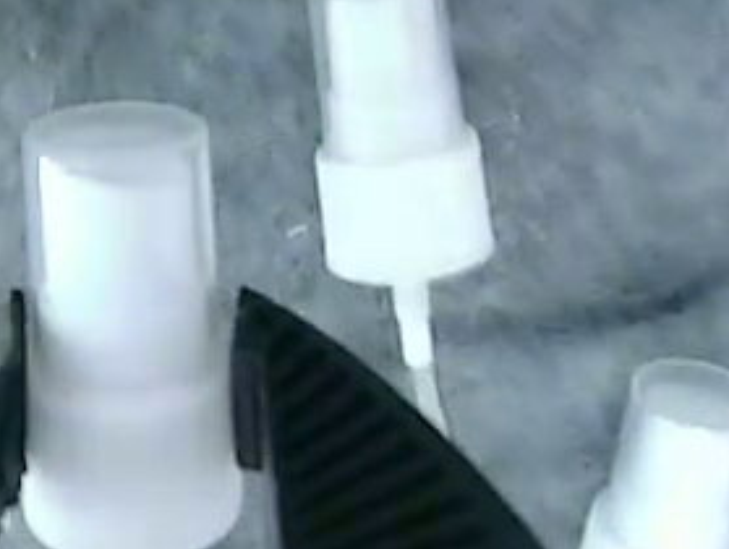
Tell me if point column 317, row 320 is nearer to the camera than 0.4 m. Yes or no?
Yes.
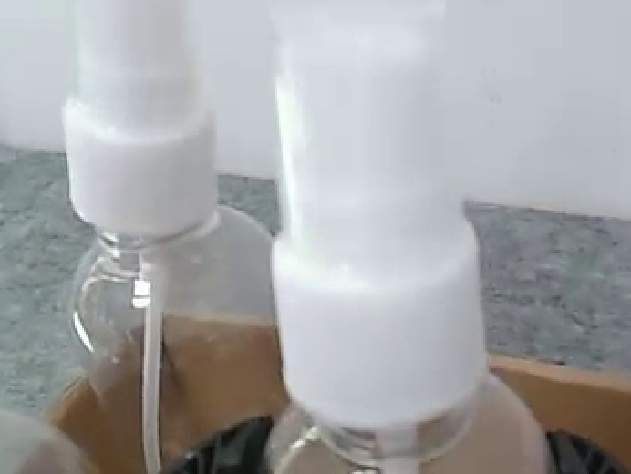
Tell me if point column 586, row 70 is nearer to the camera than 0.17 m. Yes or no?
No.
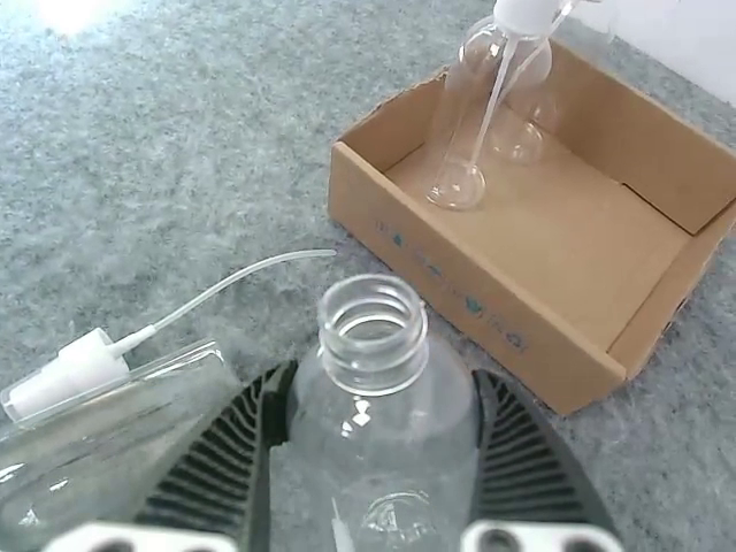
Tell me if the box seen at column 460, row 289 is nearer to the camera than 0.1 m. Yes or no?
No.
